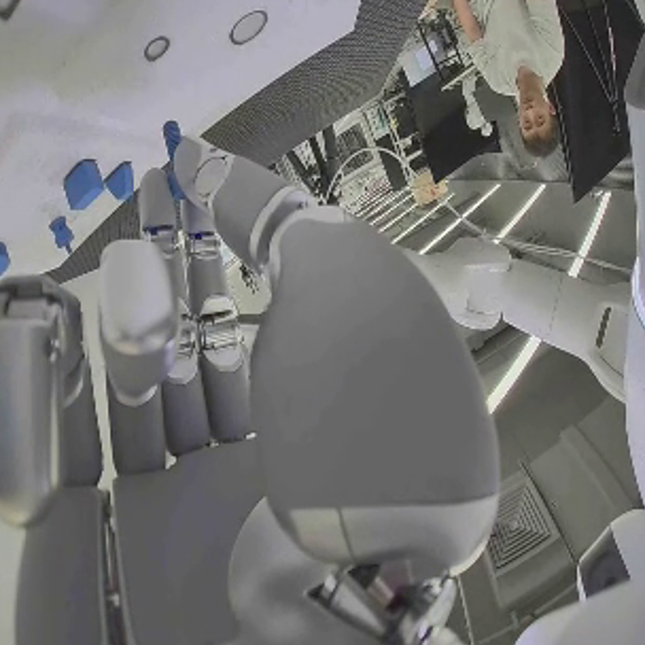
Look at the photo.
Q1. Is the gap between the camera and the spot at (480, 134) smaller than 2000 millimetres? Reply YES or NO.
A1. NO

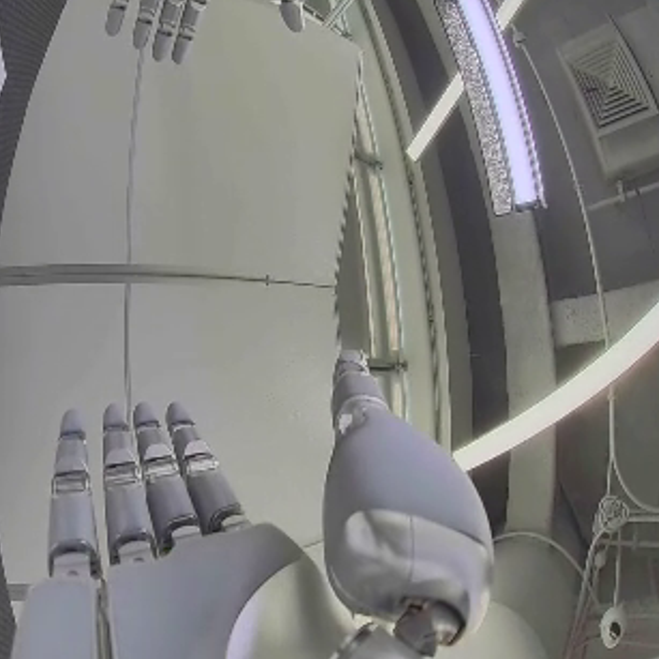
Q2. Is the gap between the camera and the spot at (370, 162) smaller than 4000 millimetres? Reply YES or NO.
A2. YES

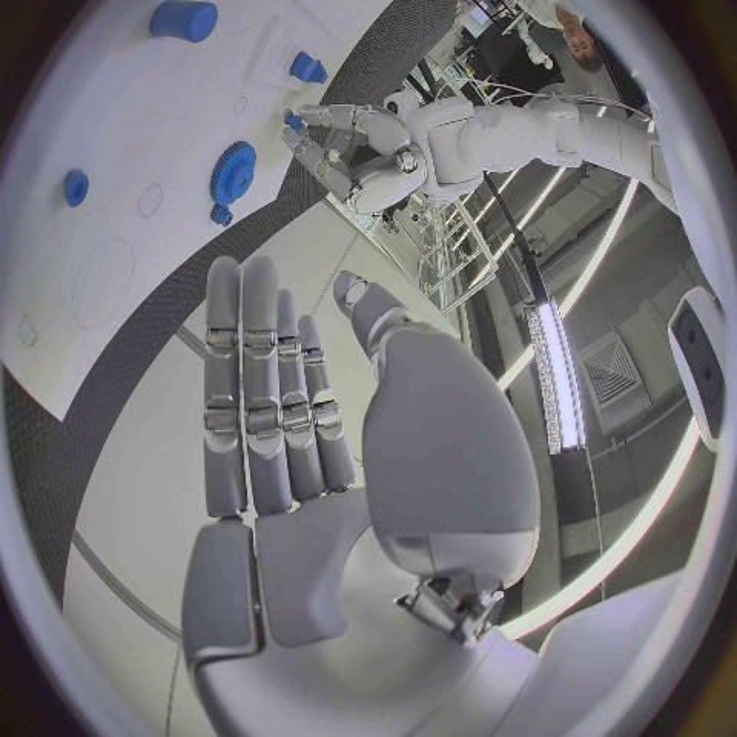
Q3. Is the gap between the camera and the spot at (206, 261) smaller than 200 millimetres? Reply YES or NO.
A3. NO

